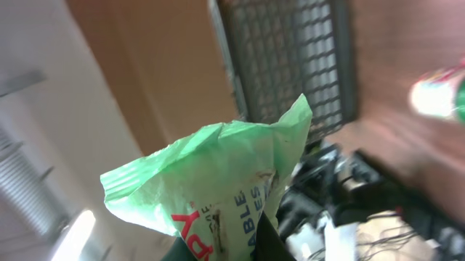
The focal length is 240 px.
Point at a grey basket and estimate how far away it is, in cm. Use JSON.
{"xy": [283, 37], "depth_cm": 49.5}
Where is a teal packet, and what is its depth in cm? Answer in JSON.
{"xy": [196, 191], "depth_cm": 7.1}
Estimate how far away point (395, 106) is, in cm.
44.0
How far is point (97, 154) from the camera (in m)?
2.374
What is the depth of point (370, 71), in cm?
48.3
